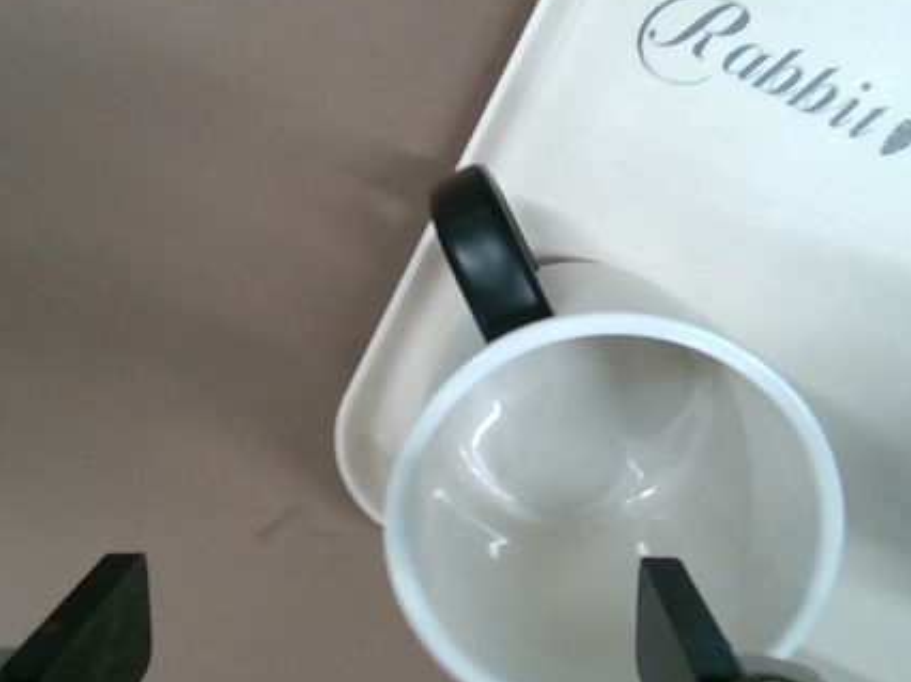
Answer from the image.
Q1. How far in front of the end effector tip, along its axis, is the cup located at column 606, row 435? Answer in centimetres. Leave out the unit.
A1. 9.4

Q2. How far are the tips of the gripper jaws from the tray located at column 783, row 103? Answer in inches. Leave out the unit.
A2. 6.8

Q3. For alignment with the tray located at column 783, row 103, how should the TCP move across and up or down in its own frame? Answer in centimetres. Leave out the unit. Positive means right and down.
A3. 10.7, -10.8

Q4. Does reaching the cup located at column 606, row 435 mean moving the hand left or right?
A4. right

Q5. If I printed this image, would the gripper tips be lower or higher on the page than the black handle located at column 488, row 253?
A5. lower

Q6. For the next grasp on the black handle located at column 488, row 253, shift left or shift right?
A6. right

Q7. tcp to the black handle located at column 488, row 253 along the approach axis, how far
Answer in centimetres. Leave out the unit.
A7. 1.3

